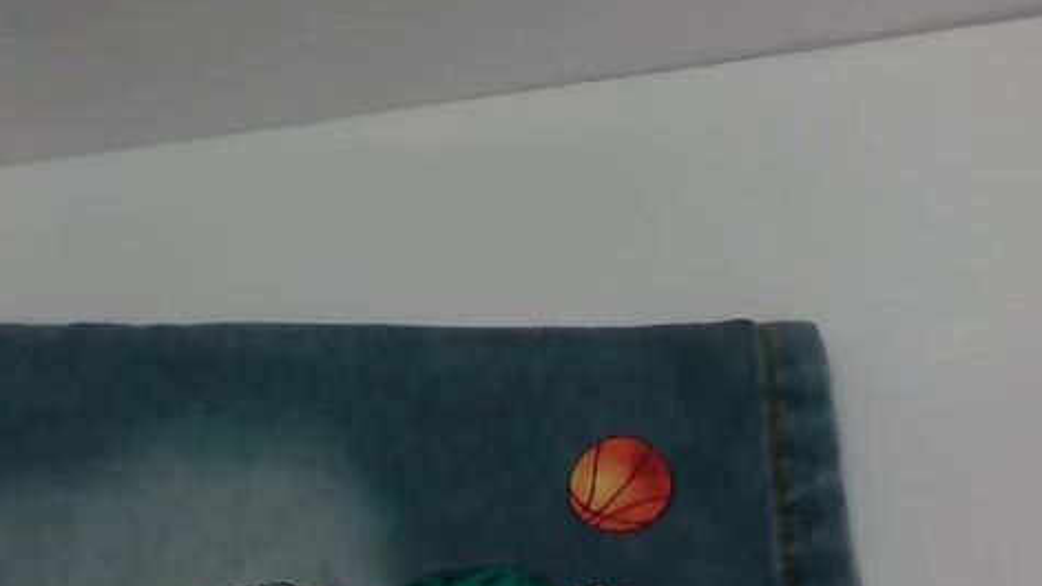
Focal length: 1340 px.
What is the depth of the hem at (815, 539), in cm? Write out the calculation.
Physical size ≈ 1.7 cm
Edge pixels: (776, 543), (849, 536)
Size in pixels = √((849 − 776)² + (543 − 536)²) = 73 px
Distance from the camera = focal length × physical size ÷ size in pixels = 1340 × 1.7 ÷ 73 = 31.2 cm
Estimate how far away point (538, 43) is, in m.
0.450
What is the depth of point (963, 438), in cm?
33.7
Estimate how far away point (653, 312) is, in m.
0.386
